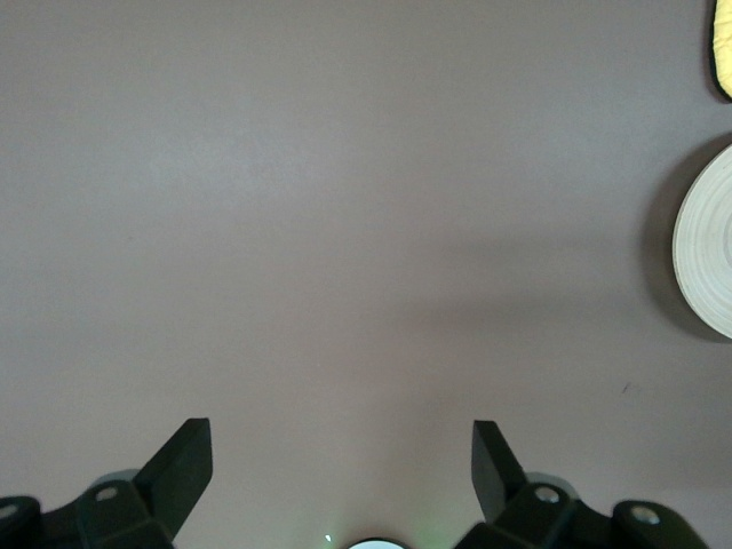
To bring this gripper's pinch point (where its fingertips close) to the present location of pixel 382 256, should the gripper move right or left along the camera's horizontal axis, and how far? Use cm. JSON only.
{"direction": "right", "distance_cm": 2.8}

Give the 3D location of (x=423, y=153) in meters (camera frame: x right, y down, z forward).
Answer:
(0.073, -0.170, 0.598)

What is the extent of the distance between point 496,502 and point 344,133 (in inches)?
21.34

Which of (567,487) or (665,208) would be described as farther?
(567,487)

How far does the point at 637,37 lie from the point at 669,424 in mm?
558

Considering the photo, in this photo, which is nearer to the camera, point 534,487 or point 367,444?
point 534,487

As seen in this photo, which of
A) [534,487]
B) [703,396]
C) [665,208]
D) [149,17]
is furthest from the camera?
[703,396]

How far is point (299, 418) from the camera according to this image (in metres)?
0.673

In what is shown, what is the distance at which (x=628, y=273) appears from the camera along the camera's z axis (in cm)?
63.0

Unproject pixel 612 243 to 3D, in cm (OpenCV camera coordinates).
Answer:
(34.2, -5.1, 62.1)

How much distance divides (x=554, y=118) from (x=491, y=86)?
0.095 metres

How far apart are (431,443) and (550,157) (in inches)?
17.76

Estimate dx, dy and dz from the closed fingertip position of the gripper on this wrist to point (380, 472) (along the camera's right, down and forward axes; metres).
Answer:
(0.027, 0.240, 0.525)

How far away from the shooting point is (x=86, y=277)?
2.079 ft

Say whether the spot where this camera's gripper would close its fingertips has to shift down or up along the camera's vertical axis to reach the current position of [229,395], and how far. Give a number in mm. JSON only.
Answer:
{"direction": "down", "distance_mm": 112}

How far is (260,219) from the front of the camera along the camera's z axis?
61.6 cm

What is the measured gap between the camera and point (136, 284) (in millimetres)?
635

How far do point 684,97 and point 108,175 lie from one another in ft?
2.579

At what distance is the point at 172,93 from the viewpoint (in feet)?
1.921

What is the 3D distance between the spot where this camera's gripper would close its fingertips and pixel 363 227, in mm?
473

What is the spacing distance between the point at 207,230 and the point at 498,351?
17.82 inches

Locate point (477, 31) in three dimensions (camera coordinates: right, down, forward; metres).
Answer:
(0.139, -0.321, 0.569)

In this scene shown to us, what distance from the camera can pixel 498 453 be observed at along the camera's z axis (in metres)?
0.127

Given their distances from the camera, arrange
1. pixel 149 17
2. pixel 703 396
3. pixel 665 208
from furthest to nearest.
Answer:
pixel 703 396 → pixel 665 208 → pixel 149 17

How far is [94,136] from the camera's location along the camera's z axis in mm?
597

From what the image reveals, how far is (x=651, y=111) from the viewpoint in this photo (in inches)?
23.13
